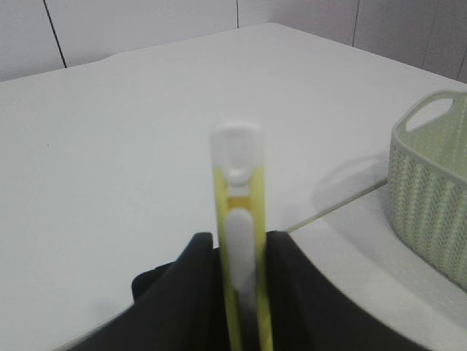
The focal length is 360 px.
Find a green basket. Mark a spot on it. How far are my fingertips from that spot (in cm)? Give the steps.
Where the fingertips would meet: pixel (241, 269), depth ≈ 12.0 cm
Green basket: pixel (416, 215), depth ≈ 26.2 cm
Ahead = object depth - fingertip depth = 26.2 - 12.0 = 14.2 cm
Right of the fingertips ≈ 12.9 cm
Down from the fingertips ≈ 0.2 cm
Distance = sqrt(ahead^2 + right^2 + down^2) = sqrt(14.2^2 + 12.9^2 + 0.2^2) = 19.2 cm
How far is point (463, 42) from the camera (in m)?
1.41
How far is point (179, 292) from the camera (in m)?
0.08
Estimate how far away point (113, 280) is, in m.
0.28
